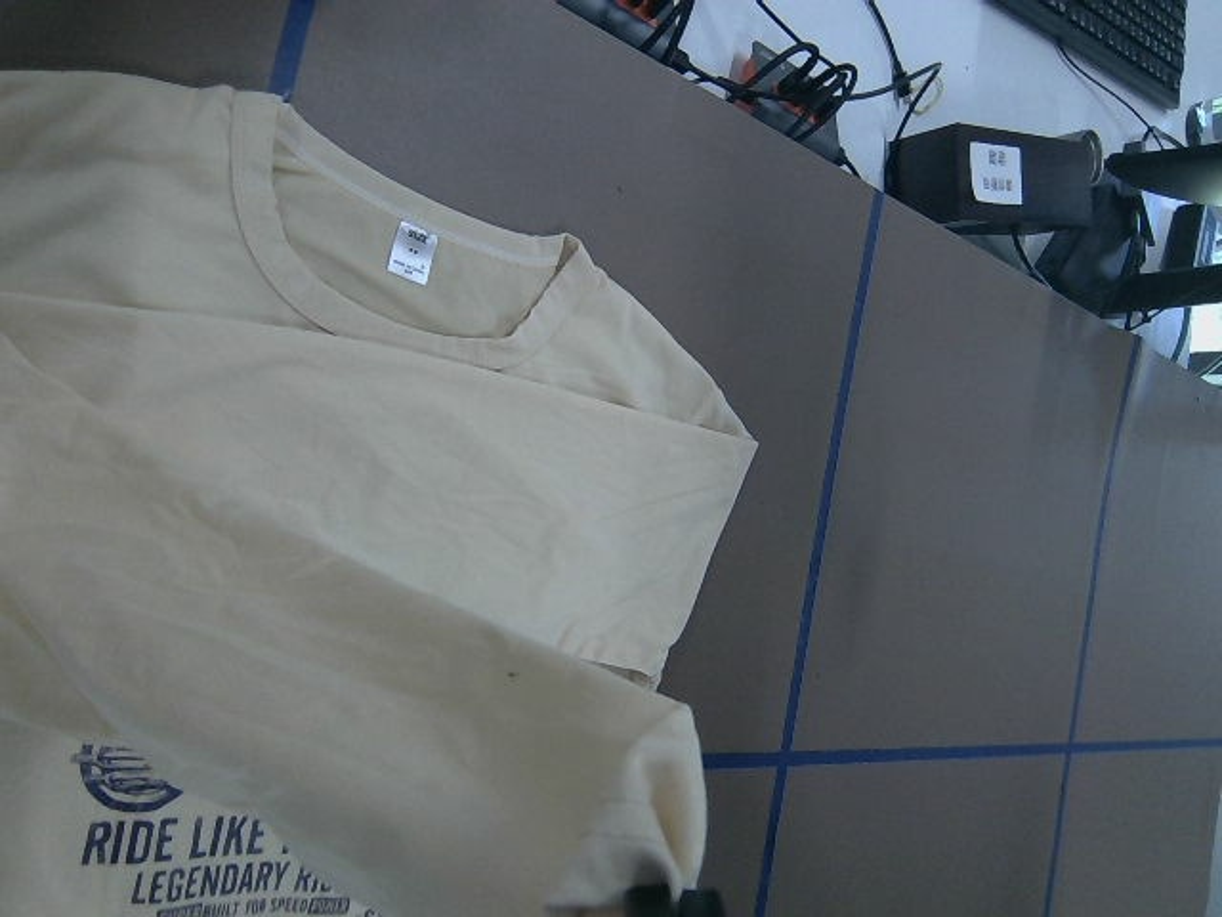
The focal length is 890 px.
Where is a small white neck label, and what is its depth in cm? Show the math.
Position in the image: (413, 249)
Edge pixels: (405, 277), (421, 228)
Size in the image = √((421 - 405)² + (277 - 228)²) = 52 px
Actual size ≈ 2.5 cm
Distance from the camera = focal length × actual size / size in the image = 890 × 2.5 / 52 = 42.8 cm
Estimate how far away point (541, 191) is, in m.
0.469
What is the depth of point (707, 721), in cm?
56.1
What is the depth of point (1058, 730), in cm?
82.7
